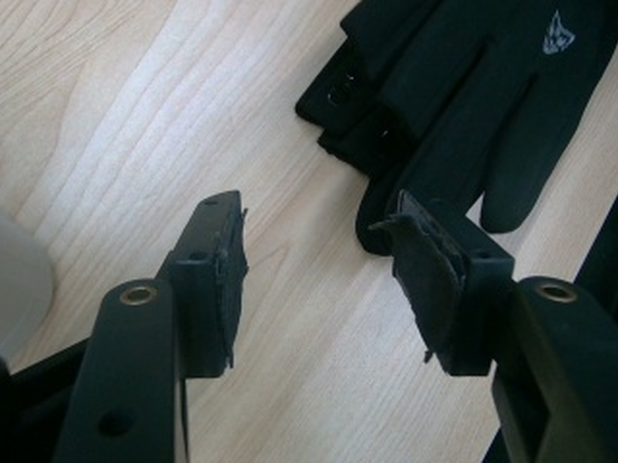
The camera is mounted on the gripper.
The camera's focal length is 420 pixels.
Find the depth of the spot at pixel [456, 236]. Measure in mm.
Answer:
87 mm, roughly.
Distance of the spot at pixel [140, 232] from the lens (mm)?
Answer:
185 mm, roughly.
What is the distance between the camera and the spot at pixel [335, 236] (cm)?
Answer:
It's 20.0 cm away.
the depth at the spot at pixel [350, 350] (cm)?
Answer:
Around 18.8 cm.
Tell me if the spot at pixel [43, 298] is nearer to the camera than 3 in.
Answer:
nope
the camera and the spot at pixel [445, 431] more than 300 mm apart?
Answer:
nope
